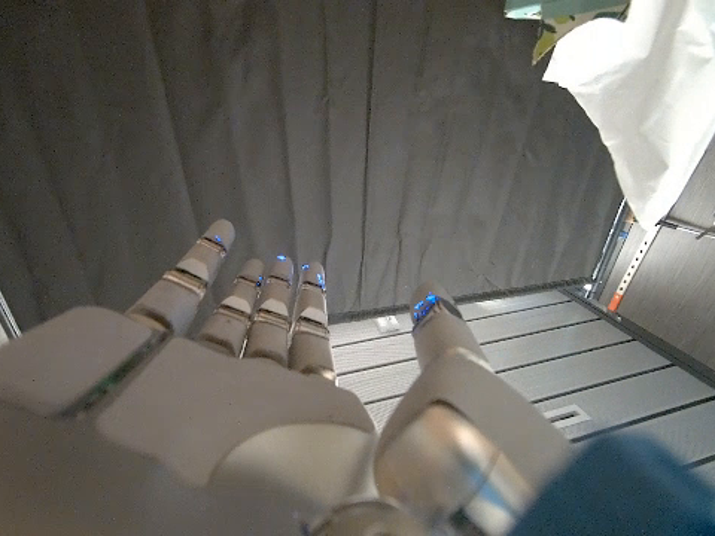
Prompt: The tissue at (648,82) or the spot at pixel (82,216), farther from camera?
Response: the spot at pixel (82,216)

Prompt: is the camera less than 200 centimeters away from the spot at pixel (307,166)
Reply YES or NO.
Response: YES

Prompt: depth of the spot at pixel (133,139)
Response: 55.4 centimeters

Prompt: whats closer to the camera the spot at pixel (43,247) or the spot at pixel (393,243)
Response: the spot at pixel (43,247)

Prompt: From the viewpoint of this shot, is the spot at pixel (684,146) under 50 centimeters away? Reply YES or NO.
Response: YES

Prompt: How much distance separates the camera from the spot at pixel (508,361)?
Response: 202.7 centimeters

